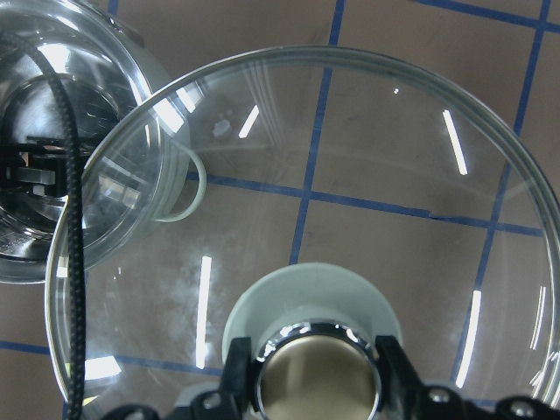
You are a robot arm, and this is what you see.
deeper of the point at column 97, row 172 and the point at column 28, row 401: the point at column 28, row 401
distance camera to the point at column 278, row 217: 18 inches
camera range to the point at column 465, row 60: 18 inches
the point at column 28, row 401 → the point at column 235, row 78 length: 20 inches
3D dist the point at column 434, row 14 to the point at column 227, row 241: 13 inches
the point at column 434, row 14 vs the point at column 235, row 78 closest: the point at column 235, row 78
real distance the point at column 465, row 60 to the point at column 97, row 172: 17 inches
